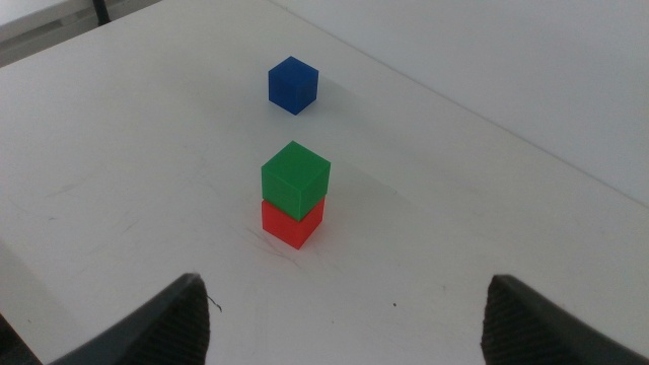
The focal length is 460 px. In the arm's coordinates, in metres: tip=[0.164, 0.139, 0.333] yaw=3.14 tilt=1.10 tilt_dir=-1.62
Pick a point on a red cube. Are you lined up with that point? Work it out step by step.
Red cube: pixel (289, 229)
Spot straight below the gripper: below the image
Gap right in the image ≈ -0.017 m
Gap up in the image ≈ 0.243 m
Image right, in the arm's axes = (cos(yaw), sin(yaw)) = (cos(3.14), sin(3.14)) = (-1.000, 0.002)
Image up, in the arm's axes = (-sin(yaw), cos(yaw)) = (-0.002, -1.000)
Move = gap right * image right + gap up * image up = -0.017 * (-1.000, 0.002) + 0.243 * (-0.002, -1.000) = (0.017, -0.243) m
Goal = tip + move = (0.164, 0.139) + (0.017, -0.243) = (0.181, -0.104) m
Length of the move = sqrt(0.017^2 + (-0.243)^2) = 0.244 m
Lined up (within 0.02 m)? 0.244 >= 0.02, so no
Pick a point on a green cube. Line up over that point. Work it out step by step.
Green cube: pixel (296, 170)
Spot straight below the gripper: below the image
Gap right in the image ≈ -0.014 m
Gap up in the image ≈ 0.254 m
Image right, in the arm's axes = (cos(yaw), sin(yaw)) = (cos(3.14), sin(3.14)) = (-1.000, 0.002)
Image up, in the arm's axes = (-sin(yaw), cos(yaw)) = (-0.002, -1.000)
Move = gap right * image right + gap up * image up = -0.014 * (-1.000, 0.002) + 0.254 * (-0.002, -1.000) = (0.013, -0.254) m
Goal = tip + move = (0.164, 0.139) + (0.013, -0.254) = (0.177, -0.115) m
Length of the move = sqrt(0.013^2 + (-0.254)^2) = 0.254 m
Already lined up (within 0.02 m)? 0.254 >= 0.02, so no
